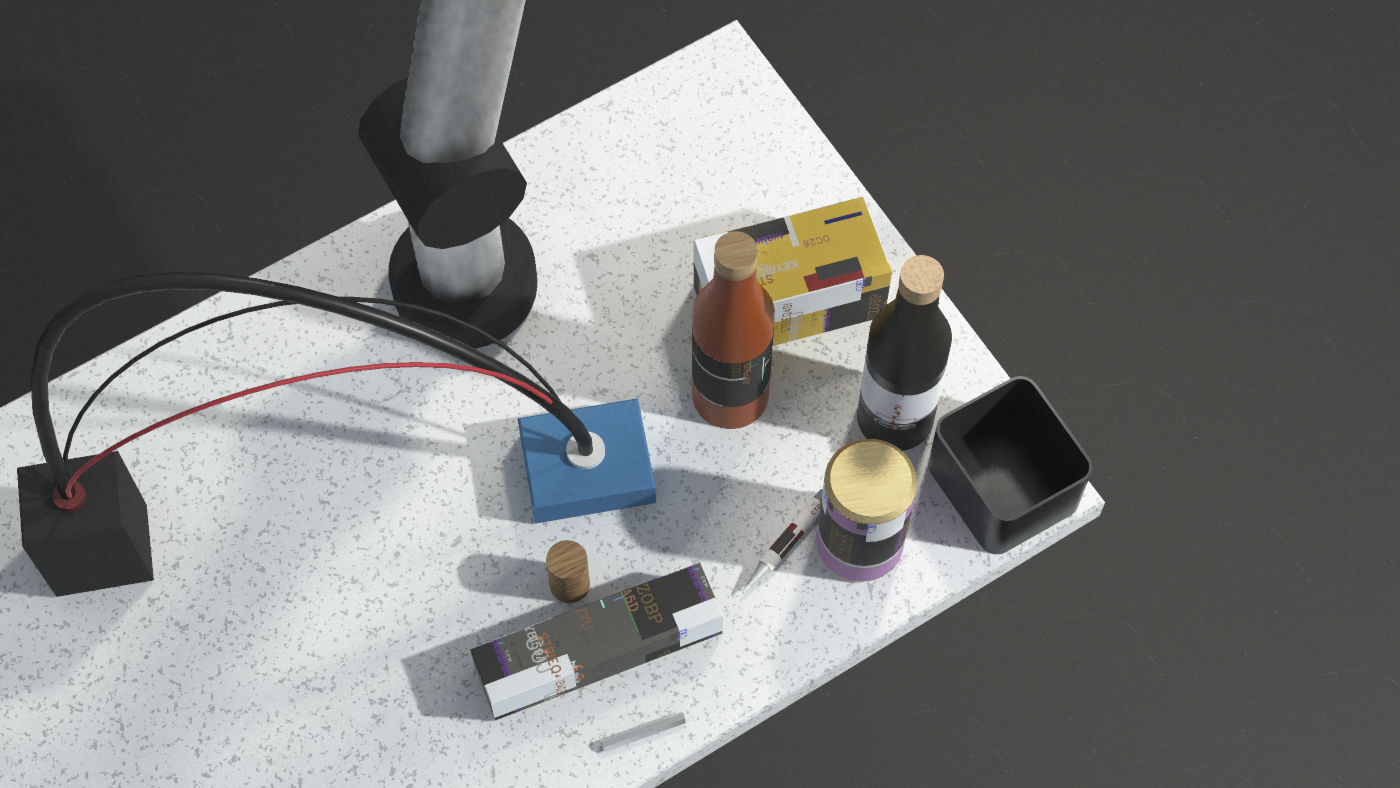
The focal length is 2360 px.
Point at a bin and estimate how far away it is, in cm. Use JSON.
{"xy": [1009, 464], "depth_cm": 181.3}
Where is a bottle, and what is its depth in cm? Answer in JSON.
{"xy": [906, 359], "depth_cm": 168.7}
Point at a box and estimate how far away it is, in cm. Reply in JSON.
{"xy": [597, 640], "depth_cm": 171.1}
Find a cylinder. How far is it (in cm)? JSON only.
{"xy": [568, 571], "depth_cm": 172.2}
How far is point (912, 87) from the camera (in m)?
2.791
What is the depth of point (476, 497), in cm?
180.2
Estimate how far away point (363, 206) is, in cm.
271.8
